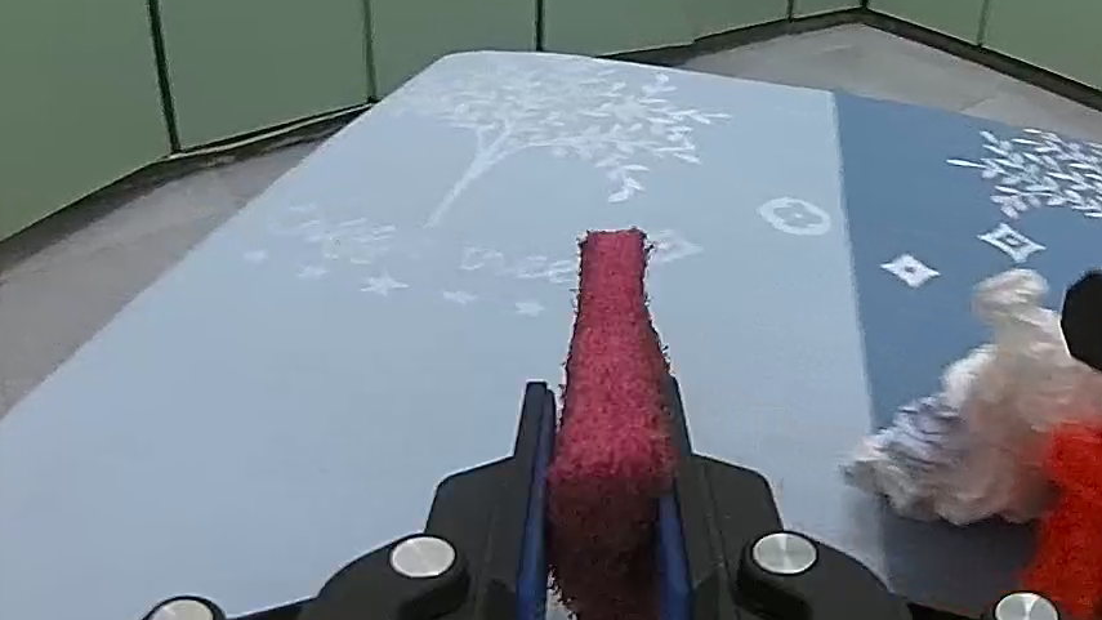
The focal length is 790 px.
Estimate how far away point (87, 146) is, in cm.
120.1
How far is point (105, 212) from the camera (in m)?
1.28
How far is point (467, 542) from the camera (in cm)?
7.9
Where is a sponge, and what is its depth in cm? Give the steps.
Location: (615, 459)
Edges: (556, 449), (676, 460)
Size in the image = sqrt((676 - 556)**2 + (460 - 449)**2) = 121 px
Physical size ~ 1.5 cm
Depth = focal length * physical size / size in the image = 790 * 1.5 / 121 = 9.8 cm
